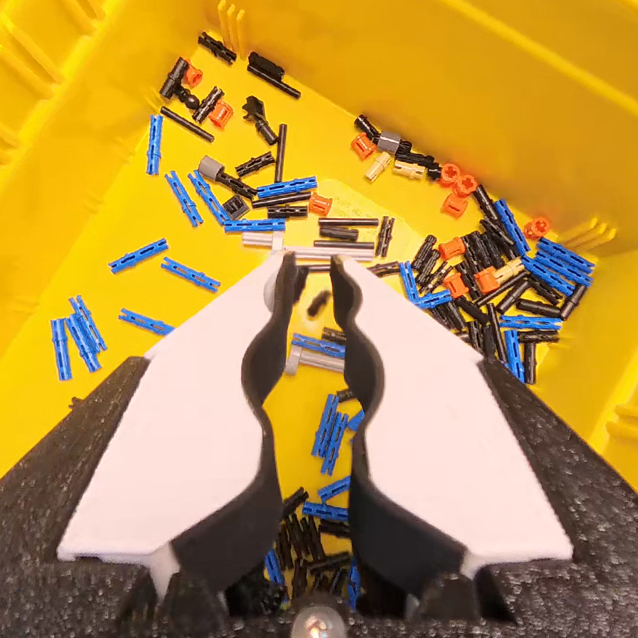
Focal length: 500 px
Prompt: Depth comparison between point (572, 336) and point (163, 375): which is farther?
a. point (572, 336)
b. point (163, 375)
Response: a

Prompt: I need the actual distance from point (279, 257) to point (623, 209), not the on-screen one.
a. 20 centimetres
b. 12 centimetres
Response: b

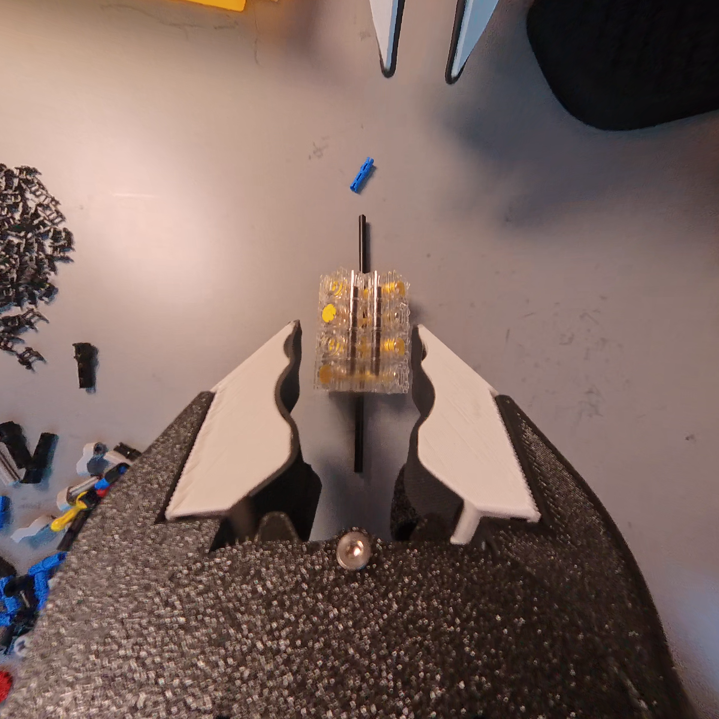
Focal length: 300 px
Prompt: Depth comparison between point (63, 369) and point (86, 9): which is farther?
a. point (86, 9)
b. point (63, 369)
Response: a

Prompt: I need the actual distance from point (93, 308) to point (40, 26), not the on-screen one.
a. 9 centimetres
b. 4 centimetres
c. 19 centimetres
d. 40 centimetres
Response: c

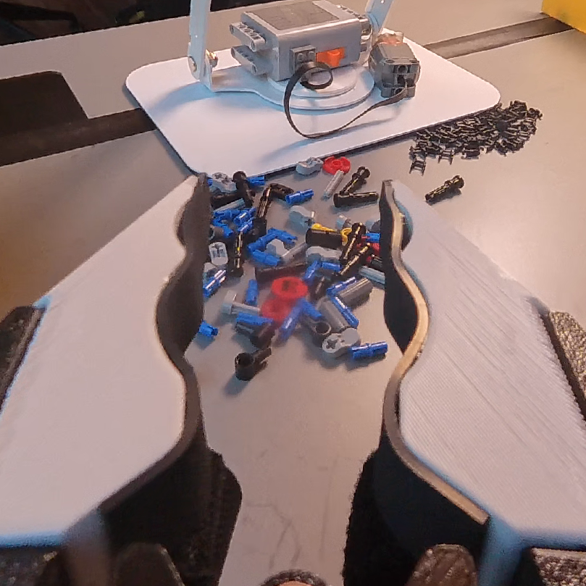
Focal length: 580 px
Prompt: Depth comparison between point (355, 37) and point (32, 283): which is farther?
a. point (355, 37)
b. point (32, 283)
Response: a

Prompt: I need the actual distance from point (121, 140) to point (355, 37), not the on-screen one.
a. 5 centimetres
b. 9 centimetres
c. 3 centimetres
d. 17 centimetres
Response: d

